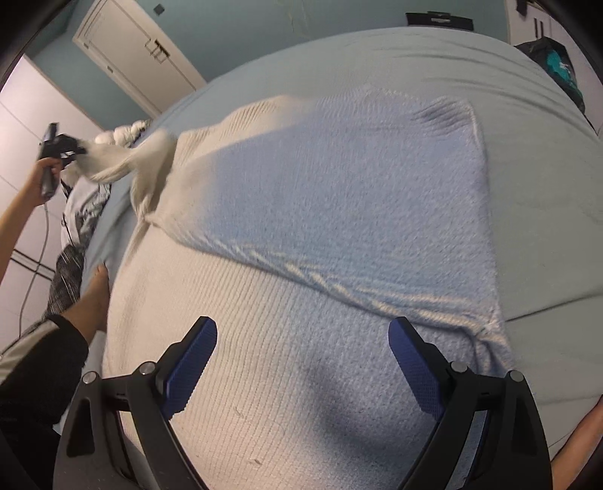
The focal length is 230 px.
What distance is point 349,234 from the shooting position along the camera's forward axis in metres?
0.20

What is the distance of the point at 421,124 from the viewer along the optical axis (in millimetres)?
221

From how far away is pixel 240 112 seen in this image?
377mm

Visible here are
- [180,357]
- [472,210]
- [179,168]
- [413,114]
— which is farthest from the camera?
[179,168]

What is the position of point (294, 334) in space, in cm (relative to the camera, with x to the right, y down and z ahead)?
(-0.5, 6.7, 18.8)

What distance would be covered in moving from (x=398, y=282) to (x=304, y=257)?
0.09 metres

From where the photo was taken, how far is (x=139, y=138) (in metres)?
0.73

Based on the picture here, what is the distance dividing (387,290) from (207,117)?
1.862ft

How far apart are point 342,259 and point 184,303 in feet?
0.63

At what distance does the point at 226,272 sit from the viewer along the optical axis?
24.2 cm

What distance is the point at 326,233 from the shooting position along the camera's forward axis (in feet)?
0.70

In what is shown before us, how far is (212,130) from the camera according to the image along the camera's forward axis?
1.307 feet

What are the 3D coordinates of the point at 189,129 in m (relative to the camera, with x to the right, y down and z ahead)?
(-0.293, -0.332, 0.487)

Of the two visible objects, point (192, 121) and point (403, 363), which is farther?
point (192, 121)

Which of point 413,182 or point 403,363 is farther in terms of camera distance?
point 413,182

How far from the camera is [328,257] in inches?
7.91

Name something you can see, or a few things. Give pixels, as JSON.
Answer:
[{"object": "bed", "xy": [547, 226]}]

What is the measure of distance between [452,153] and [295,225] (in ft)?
0.62
